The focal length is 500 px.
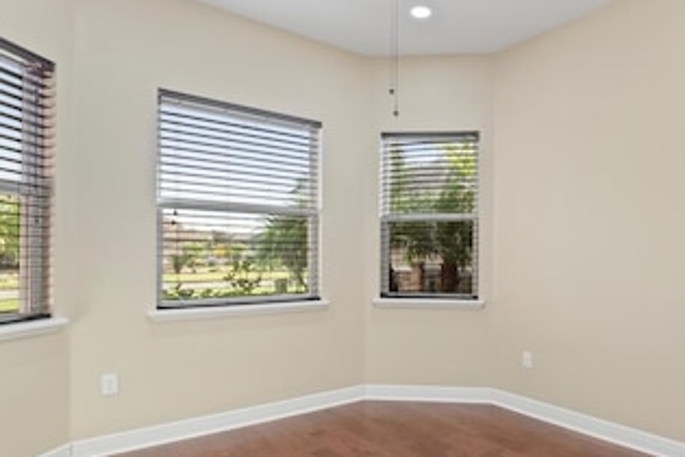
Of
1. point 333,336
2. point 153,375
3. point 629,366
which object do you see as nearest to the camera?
point 629,366

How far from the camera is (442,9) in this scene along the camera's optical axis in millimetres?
3244

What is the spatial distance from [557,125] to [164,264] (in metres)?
2.75

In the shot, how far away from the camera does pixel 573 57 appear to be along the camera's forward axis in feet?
10.6

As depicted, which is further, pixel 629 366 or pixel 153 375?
pixel 153 375

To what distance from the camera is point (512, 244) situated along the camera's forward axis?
3.64 m

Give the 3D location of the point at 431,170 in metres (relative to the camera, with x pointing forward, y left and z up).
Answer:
(4.00, -0.75, 0.45)

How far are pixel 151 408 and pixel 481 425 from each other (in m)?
2.08

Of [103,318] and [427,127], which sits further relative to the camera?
[427,127]

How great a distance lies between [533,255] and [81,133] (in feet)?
9.51

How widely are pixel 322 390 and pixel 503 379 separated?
53.9 inches

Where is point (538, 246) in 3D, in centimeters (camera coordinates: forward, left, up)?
(343, -143, -14)

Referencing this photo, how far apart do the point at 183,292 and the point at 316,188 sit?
118 centimetres

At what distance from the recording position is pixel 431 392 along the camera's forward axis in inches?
151

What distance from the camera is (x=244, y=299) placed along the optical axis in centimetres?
367

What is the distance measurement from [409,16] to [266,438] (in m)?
2.87

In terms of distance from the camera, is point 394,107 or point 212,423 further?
point 394,107

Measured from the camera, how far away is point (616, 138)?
2.91 m

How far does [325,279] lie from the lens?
3.90 m

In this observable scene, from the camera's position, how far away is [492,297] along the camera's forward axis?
148 inches

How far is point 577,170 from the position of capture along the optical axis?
3.16 meters

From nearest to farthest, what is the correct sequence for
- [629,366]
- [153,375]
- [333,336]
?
[629,366] < [153,375] < [333,336]

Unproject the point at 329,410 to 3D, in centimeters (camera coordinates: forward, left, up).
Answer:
(374, 6, -135)
